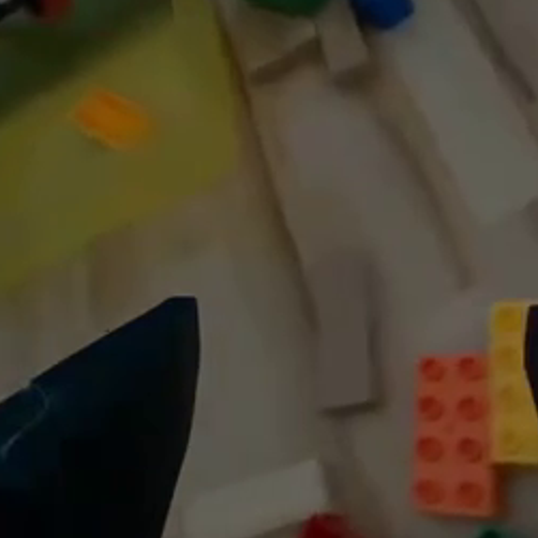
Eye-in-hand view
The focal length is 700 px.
Grasp planning: width of the orange block at (453, 464)?
3.0 centimetres
What is the real-world size of the orange block at (453, 464) at its longest?
6.1 centimetres
When you look at this picture and think about how far things are from the camera, which would you say is nearer, the orange block at (453, 464) or the small blue block at (380, 1)?
The orange block
